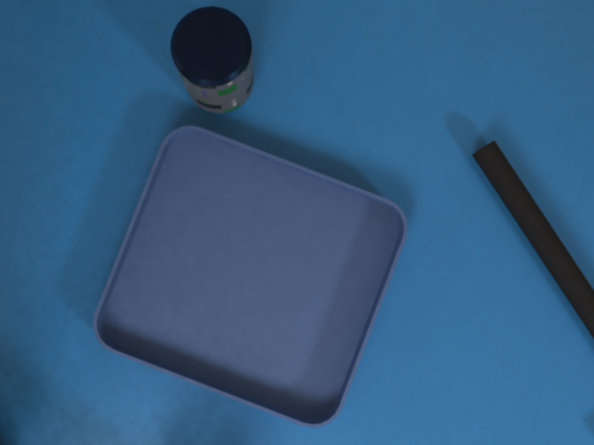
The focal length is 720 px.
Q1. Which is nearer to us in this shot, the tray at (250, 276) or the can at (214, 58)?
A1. The can.

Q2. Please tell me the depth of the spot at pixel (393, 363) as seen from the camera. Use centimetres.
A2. 69.9 cm.

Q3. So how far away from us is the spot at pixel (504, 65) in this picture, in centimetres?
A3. 71.6 cm.

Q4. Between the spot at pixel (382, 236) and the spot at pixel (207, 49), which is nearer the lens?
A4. The spot at pixel (207, 49).

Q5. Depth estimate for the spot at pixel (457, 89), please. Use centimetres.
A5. 71.3 cm.

